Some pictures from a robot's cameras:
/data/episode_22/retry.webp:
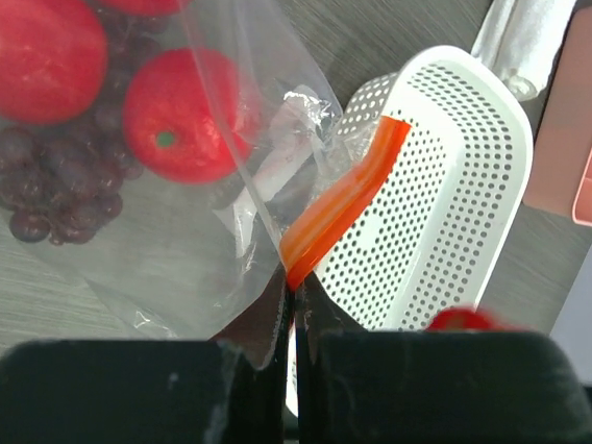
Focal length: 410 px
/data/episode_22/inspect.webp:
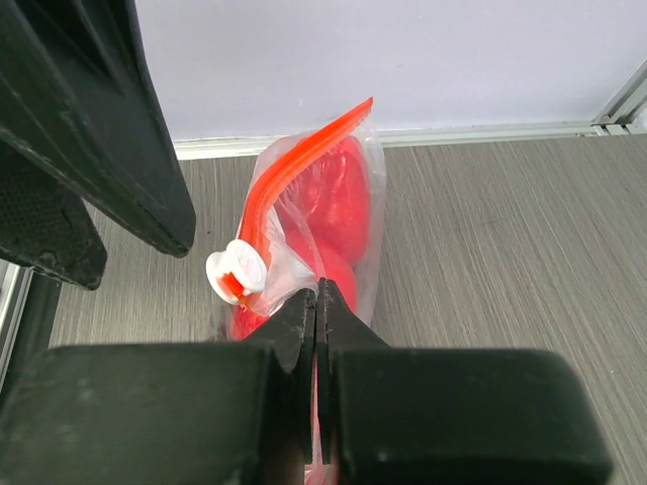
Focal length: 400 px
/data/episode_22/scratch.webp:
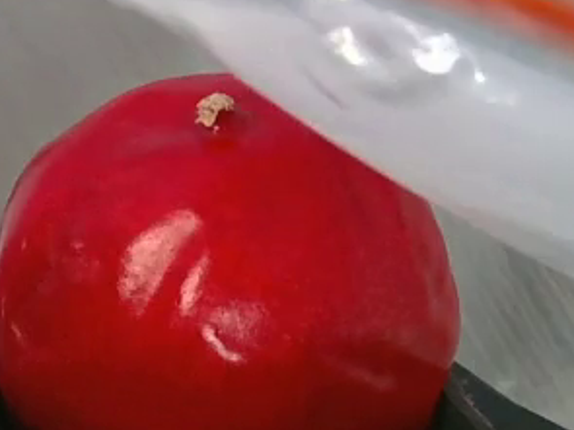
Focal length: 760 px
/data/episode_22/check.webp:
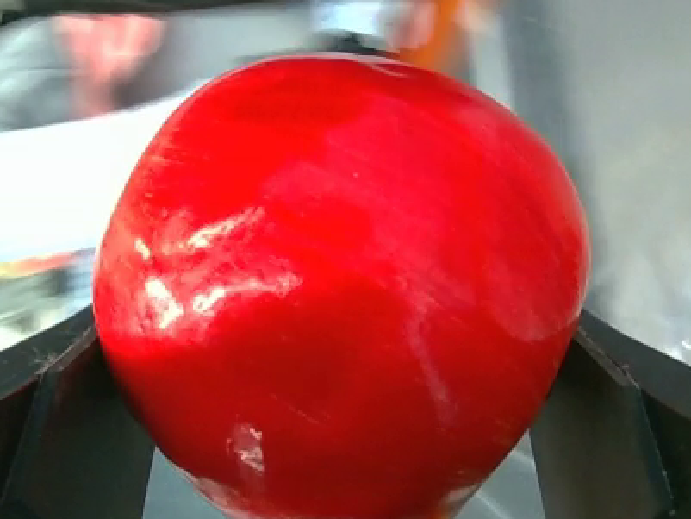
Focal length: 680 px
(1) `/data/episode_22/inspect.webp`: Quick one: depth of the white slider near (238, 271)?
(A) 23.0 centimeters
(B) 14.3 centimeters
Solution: B
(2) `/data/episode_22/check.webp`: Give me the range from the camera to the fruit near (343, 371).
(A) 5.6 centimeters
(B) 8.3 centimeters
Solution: B
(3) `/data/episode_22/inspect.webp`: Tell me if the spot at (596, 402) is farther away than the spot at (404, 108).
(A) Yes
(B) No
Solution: B
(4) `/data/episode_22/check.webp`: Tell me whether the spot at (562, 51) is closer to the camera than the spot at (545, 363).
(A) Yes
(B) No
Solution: B
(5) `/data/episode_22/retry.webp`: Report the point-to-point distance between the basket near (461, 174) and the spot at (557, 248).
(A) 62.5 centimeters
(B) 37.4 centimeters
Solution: B
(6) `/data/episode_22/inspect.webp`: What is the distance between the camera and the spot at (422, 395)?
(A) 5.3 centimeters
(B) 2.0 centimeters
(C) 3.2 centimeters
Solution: C
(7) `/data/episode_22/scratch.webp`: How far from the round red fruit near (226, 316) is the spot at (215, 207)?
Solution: 1.4 centimeters
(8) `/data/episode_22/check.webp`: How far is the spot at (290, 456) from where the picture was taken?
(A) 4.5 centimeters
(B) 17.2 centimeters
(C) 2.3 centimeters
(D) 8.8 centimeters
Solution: D
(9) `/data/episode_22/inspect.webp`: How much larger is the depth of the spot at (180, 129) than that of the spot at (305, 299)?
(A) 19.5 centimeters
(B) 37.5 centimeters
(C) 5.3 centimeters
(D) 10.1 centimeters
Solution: B
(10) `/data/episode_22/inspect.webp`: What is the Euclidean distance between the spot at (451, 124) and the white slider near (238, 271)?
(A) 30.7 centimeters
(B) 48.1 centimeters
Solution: B
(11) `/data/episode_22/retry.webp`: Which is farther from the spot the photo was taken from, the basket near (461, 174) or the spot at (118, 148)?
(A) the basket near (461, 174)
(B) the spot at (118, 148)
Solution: A
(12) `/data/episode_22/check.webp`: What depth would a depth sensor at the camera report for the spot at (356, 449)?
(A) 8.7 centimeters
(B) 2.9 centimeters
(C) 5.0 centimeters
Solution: A
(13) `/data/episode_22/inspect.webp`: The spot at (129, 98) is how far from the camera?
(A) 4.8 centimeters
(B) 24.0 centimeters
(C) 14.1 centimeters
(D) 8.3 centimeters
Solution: D
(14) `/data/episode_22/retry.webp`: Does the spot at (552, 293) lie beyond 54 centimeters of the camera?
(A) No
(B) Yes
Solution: B
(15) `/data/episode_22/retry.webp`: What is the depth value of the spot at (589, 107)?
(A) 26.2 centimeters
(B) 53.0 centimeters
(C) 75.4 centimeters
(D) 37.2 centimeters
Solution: B
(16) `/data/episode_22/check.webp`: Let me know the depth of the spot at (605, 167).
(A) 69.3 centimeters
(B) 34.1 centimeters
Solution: B
